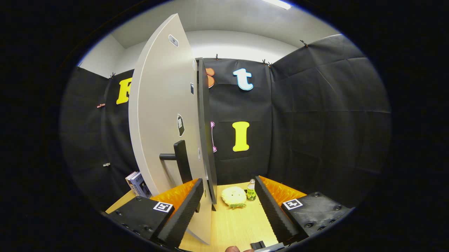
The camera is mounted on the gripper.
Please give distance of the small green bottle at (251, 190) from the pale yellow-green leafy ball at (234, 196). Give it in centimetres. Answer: 10.7
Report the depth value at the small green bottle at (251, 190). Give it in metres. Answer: 0.589
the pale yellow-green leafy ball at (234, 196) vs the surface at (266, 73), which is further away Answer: surface at (266, 73)
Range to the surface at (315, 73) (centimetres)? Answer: 53.1
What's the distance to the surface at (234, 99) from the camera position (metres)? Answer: 0.993
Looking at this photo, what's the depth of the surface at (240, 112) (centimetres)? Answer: 101.8
